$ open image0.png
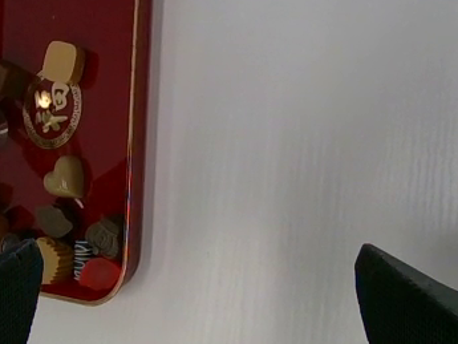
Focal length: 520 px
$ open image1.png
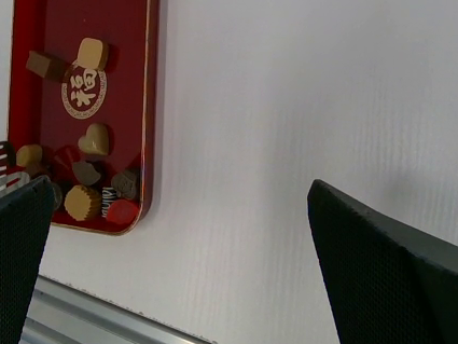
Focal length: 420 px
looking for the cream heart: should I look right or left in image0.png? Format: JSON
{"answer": "left"}
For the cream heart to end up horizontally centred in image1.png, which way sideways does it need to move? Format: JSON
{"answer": "right"}
